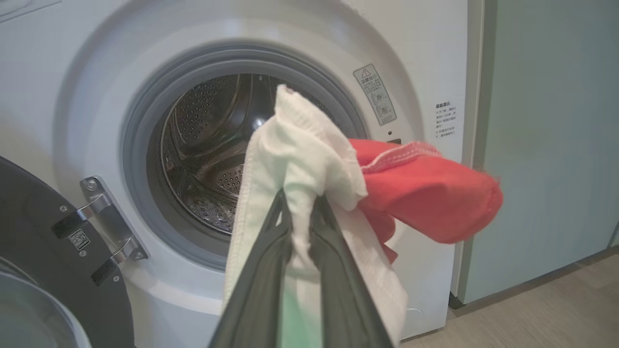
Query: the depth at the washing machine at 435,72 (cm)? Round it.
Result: Its depth is about 28 centimetres.
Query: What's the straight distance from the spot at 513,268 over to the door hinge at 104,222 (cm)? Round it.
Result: About 74 centimetres, straight-line.
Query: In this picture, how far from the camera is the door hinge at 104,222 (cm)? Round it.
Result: 31 centimetres from the camera.
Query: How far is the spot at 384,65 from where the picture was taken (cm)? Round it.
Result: Maybe 28 centimetres.
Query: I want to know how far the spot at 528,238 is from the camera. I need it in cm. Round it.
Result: Its depth is about 45 centimetres.
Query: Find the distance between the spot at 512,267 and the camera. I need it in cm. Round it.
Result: Somewhere near 48 centimetres.
